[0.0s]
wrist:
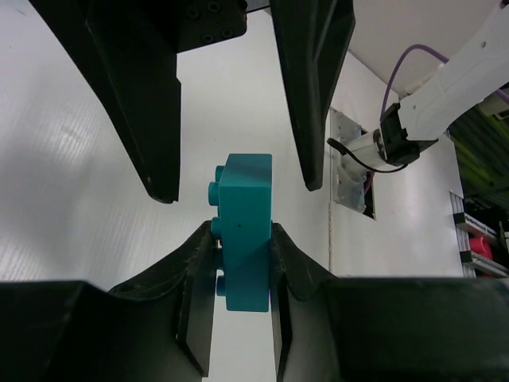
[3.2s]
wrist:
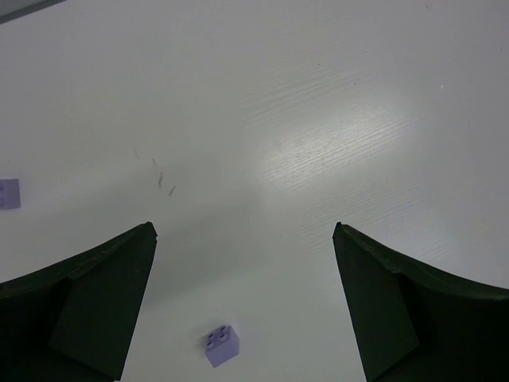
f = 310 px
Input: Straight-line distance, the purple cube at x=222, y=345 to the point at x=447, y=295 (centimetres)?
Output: around 31.3cm
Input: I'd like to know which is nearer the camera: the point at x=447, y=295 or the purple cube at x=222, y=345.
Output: the point at x=447, y=295
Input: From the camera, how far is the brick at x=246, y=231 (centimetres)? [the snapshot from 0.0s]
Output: around 12.1cm
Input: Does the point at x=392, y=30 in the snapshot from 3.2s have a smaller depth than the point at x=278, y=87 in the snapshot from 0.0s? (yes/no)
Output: yes
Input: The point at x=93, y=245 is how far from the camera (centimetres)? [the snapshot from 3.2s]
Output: around 34.5cm
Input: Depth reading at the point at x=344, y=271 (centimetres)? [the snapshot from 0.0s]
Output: around 51.7cm
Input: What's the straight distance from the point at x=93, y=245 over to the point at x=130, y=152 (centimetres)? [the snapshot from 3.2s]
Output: around 11.2cm
